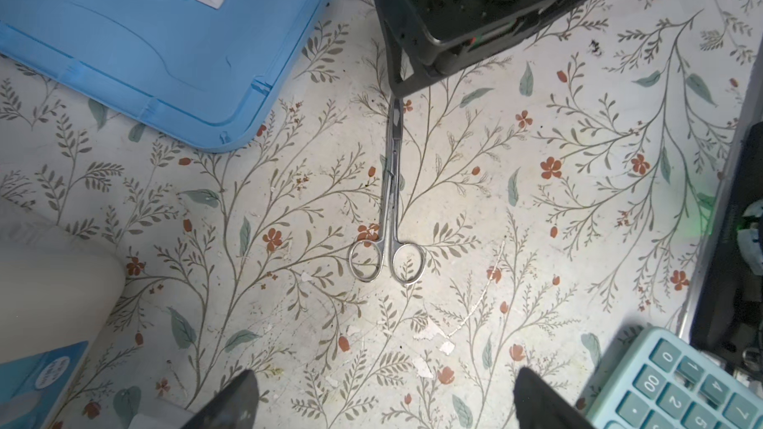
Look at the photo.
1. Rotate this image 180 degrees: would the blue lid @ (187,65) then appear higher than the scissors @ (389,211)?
no
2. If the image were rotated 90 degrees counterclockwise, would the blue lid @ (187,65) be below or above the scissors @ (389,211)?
below
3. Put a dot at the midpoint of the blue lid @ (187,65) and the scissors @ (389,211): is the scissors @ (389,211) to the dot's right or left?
right
